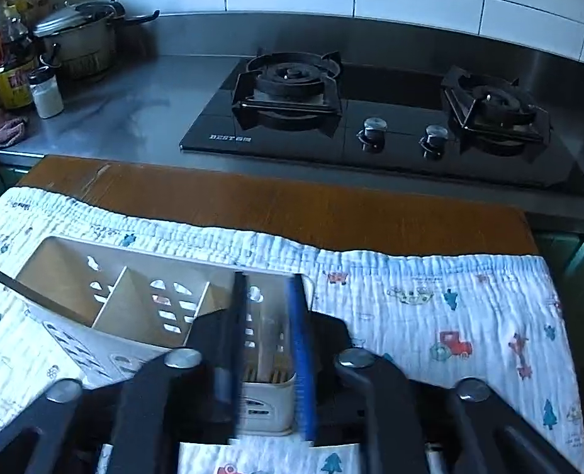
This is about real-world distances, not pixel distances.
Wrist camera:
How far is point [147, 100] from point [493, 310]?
About 74.6 centimetres

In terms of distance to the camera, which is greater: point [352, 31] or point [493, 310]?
Point [352, 31]

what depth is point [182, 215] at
About 48.2 centimetres

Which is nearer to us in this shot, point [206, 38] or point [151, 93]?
Point [151, 93]

